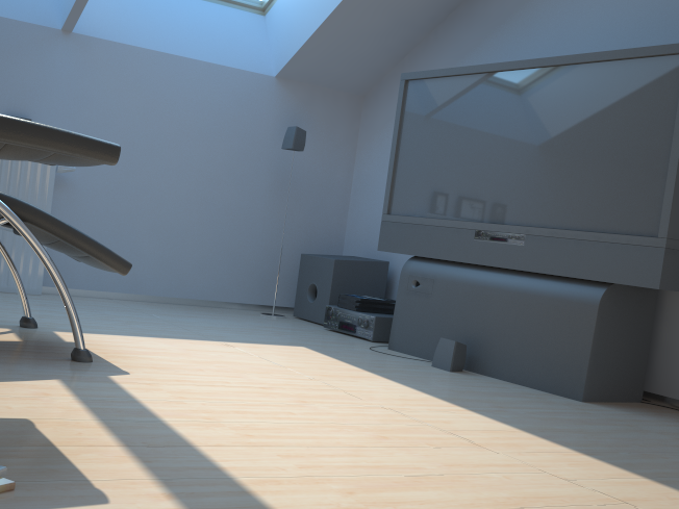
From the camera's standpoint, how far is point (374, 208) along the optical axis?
19.8 feet

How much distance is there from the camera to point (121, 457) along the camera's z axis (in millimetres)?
1961

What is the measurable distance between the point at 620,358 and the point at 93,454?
2615 millimetres

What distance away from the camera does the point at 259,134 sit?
5874 mm

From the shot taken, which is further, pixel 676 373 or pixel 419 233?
pixel 419 233

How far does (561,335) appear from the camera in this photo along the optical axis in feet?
12.9

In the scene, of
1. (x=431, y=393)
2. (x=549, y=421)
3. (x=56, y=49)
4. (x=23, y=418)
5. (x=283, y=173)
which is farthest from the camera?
(x=283, y=173)

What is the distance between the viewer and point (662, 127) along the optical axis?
372cm

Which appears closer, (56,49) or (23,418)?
(23,418)

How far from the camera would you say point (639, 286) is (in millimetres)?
3714

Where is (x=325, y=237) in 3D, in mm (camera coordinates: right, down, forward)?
(-97, -111, 6201)

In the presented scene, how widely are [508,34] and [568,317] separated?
6.19ft

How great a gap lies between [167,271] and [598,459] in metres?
3.46

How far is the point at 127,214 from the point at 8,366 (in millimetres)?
2704

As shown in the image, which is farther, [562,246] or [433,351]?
[433,351]

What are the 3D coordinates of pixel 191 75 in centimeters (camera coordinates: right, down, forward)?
(-90, -109, 559)

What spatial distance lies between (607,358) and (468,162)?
1186mm

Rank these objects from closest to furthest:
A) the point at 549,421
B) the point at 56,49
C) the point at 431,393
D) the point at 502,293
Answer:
1. the point at 549,421
2. the point at 431,393
3. the point at 502,293
4. the point at 56,49

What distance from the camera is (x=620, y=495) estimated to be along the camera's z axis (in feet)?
7.49

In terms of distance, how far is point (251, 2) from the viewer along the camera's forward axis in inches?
239

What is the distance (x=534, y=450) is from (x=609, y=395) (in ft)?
4.43

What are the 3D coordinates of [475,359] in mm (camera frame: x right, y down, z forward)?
(621, 484, 4295)

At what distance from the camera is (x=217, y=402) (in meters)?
2.73
